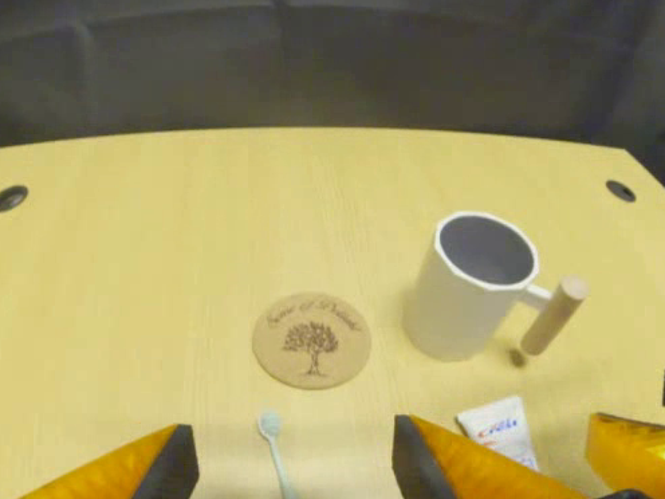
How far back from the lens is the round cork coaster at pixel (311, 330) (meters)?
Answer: Approximately 0.338 meters.
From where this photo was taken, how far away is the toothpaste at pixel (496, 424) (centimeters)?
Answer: Approximately 27.4 centimeters.
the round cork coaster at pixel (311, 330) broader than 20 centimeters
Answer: No.
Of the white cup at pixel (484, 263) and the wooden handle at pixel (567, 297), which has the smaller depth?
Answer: The wooden handle.
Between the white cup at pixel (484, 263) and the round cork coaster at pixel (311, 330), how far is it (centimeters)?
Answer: Approximately 15.5 centimeters.
